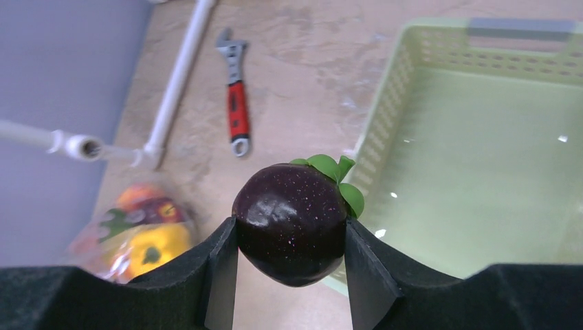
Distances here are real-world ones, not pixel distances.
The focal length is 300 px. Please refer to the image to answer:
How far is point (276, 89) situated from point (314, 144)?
12.1 centimetres

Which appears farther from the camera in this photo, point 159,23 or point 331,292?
point 159,23

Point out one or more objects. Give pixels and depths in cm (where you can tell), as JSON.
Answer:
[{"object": "pale green mesh basket", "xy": [481, 158]}, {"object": "dark round fruit", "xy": [293, 223], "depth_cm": 12.5}]

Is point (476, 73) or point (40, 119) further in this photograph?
point (40, 119)

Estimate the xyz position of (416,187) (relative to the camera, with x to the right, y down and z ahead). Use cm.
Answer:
(14.3, 2.2, 35.8)

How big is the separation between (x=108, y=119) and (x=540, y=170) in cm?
78.1

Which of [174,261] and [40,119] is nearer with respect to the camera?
[174,261]

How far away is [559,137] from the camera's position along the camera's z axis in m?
0.303

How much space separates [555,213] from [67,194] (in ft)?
2.684

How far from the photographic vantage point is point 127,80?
69.6 centimetres

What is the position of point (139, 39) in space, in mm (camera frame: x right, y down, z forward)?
(-375, -309, 705)

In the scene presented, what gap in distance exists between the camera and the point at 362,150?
1.049 feet

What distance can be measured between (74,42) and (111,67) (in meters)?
0.080

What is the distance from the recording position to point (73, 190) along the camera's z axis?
63.8 cm

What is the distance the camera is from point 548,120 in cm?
31.0

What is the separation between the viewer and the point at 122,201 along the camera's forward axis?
48.1 cm

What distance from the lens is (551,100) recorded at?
31.3 centimetres

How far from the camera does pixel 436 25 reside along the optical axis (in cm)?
30.2
